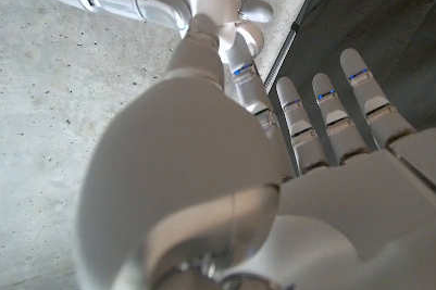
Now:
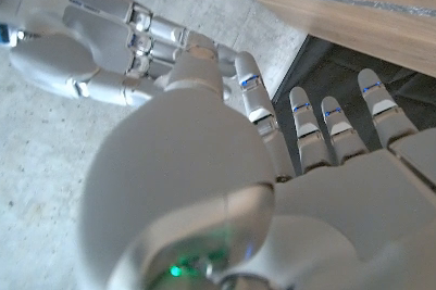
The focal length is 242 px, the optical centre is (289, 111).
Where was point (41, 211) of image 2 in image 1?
[94, 128]
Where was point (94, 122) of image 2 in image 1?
[124, 45]
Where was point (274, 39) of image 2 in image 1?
out of view
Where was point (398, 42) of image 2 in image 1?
out of view
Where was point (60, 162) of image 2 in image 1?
[101, 85]
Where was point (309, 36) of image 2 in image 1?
out of view
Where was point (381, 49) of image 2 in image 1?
out of view
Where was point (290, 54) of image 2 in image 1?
out of view
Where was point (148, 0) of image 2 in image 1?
out of view
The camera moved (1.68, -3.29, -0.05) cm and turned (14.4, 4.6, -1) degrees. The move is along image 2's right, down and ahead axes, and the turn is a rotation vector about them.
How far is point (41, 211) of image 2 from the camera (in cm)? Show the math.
Match in image 1: (94, 128)
Lens distortion: small, but non-square pixels can throw off triangulation
Depth by eye ≈ 61.6 cm
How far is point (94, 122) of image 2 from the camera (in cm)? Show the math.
Match in image 1: (124, 45)
Lens distortion: small, but non-square pixels can throw off triangulation
Depth by eye ≈ 61.5 cm
